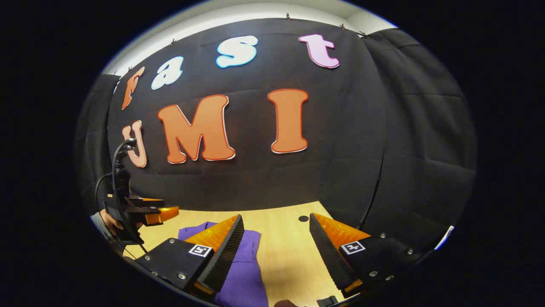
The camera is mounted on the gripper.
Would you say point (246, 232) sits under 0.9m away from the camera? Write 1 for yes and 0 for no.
1
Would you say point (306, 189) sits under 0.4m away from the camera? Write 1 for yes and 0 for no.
0
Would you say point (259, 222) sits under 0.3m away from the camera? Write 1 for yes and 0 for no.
0
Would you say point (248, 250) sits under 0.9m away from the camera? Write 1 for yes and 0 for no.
1
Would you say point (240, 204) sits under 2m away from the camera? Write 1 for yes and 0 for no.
1
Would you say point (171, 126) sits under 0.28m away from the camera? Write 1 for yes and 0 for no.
0
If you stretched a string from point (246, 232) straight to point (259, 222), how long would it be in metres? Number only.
0.104
